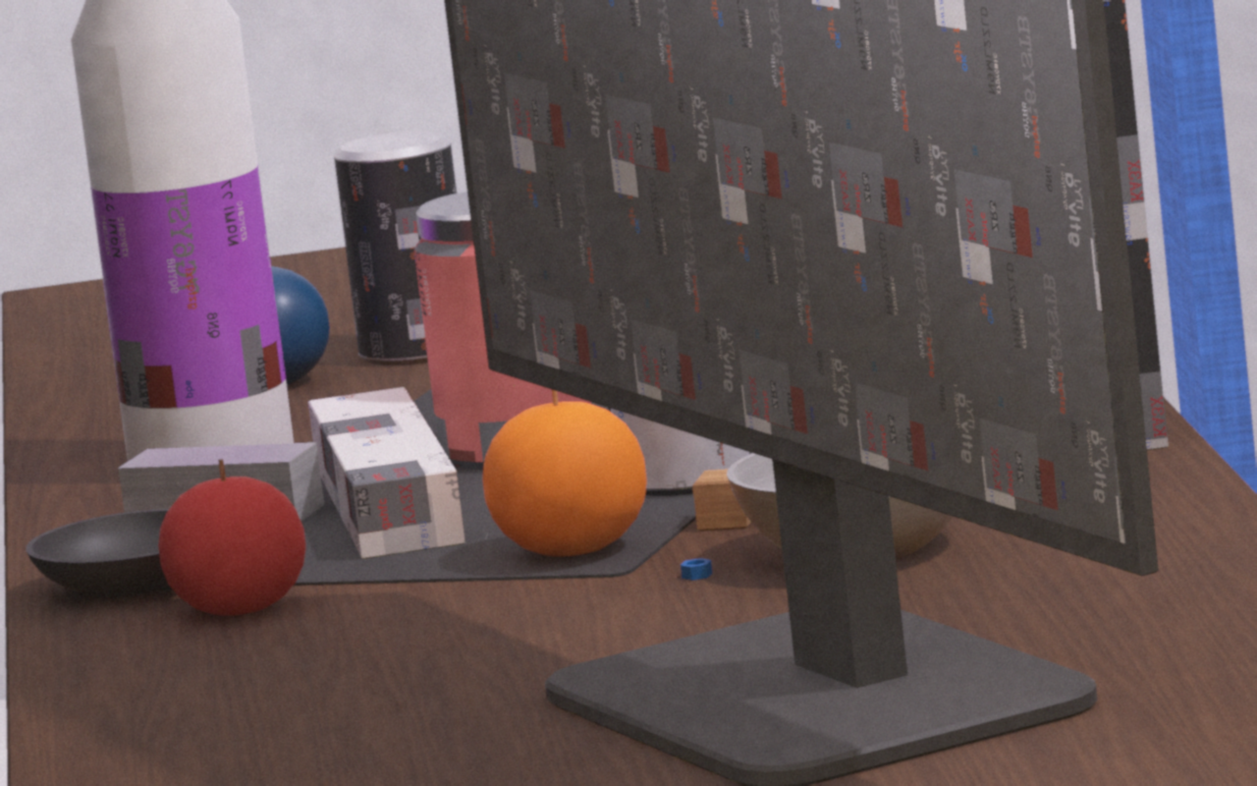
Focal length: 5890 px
Which is further into the scene, the cube located at [717, 503] or the can located at [389, 235]?
Answer: The can is further away.
Which is further into the scene, point [585, 374] or point [54, 152]?
Answer: Point [54, 152] is further away.
Which is further into the scene, point [54, 69] or the bowl located at [103, 554]?
Answer: Point [54, 69] is further away.
For this image, determine the depth of point [129, 504]. (Unit: metres)
Answer: About 2.97 m from the camera.
For this image, determine the depth of the box located at [386, 473]. (Unit: metres)
Answer: That's 2.86 m.
How far is point [222, 554] from where the picture was taken (metres)?
Answer: Depth: 2.75 m.
Estimate the distance from the camera to point [377, 654]. (Unit: metres)
Answer: The camera is 2.68 m from point [377, 654].
